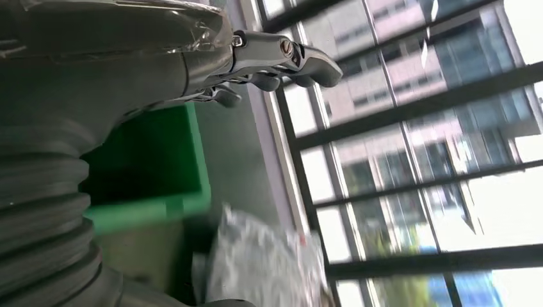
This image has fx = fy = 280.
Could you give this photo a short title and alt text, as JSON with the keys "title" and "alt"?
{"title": "Robot hand by the window", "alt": "A dark robotic hand reaches out near a green container and some clear plastic wrapping, with buildings visible through large windows."}

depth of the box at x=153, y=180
It's about 32.1cm away.

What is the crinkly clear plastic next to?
The crinkly clear plastic is next to the green container.

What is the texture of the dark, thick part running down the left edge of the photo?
It is ribbed, with rounded ridges like a bellows.

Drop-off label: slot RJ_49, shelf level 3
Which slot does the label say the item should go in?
Slot RJ_49

